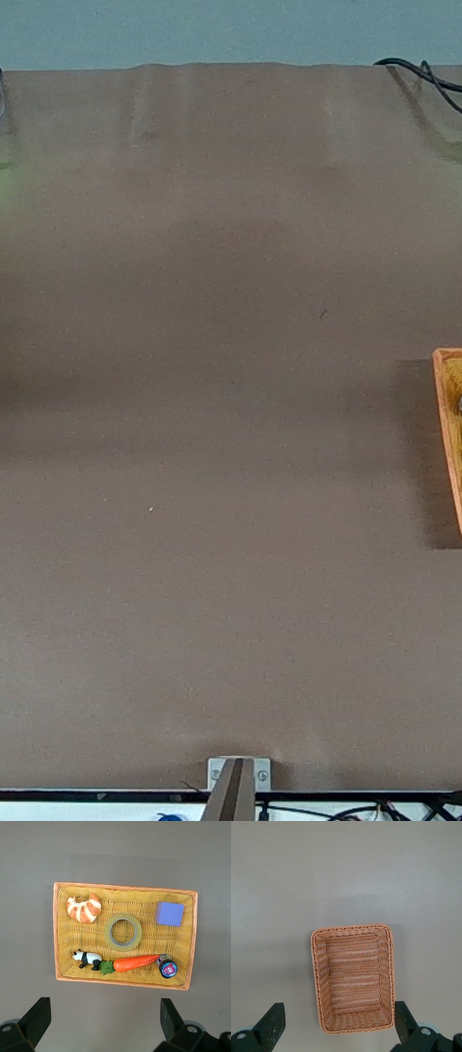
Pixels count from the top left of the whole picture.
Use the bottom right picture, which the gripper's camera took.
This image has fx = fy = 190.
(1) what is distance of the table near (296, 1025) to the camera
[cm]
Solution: approximately 64.8 cm
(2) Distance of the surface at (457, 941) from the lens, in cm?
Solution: approximately 60.2 cm
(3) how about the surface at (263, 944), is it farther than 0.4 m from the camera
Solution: yes
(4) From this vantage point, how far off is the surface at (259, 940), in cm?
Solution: approximately 61.8 cm
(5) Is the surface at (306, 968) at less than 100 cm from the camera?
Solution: yes
